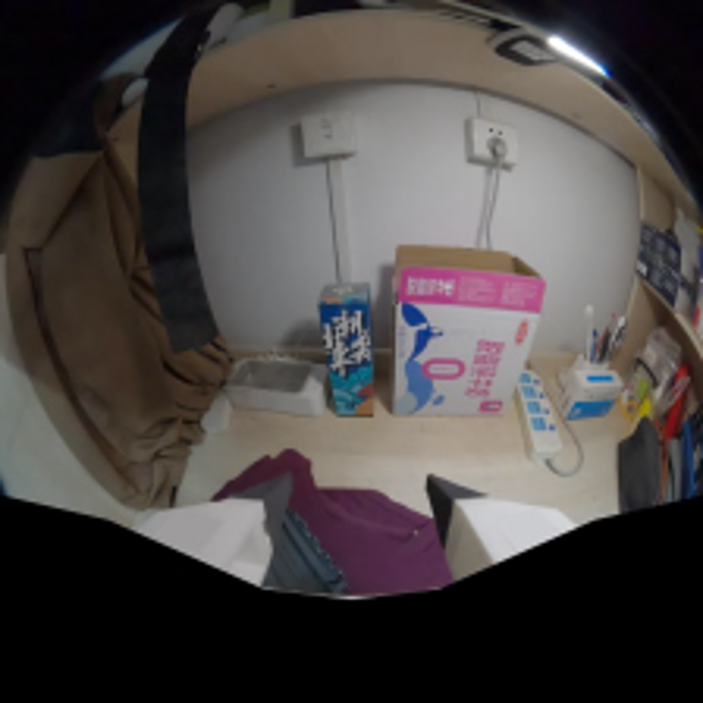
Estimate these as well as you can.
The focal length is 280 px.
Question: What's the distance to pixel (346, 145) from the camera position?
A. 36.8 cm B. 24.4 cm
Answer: A.

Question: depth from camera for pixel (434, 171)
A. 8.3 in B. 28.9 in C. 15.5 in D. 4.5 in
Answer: C.

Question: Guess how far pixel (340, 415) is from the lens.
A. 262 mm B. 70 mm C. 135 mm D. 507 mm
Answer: D.

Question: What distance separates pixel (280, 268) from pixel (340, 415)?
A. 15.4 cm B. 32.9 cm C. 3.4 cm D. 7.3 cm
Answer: B.

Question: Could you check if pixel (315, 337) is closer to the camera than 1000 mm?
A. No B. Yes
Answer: B.

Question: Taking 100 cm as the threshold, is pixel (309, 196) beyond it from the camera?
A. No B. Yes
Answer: A.

